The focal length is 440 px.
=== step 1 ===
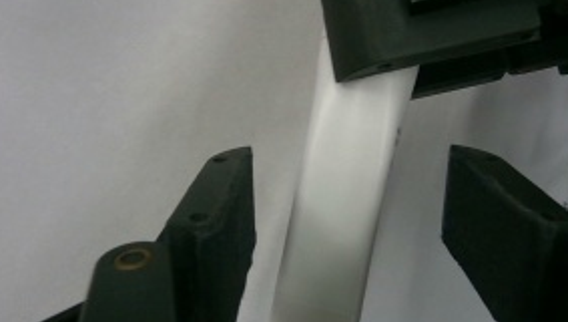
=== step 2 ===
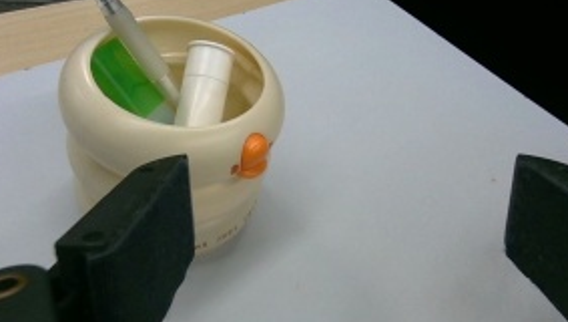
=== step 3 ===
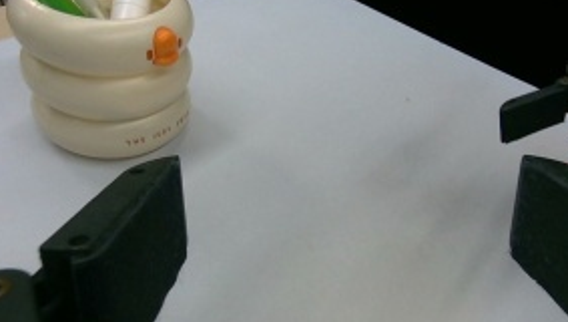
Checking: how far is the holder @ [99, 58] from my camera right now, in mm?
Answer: About 241 mm
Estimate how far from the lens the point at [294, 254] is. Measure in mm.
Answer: About 267 mm
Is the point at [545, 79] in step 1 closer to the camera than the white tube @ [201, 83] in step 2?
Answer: Yep
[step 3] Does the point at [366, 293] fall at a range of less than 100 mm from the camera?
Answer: Nope
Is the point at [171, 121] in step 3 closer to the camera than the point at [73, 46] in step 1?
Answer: Nope
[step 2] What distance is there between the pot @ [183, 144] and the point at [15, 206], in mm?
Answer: About 131 mm
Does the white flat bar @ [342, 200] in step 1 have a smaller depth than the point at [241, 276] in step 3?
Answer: Yep
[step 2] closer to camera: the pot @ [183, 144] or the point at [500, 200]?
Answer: The pot @ [183, 144]
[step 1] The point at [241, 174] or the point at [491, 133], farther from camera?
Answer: The point at [491, 133]
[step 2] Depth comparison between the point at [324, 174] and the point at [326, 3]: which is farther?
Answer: The point at [326, 3]
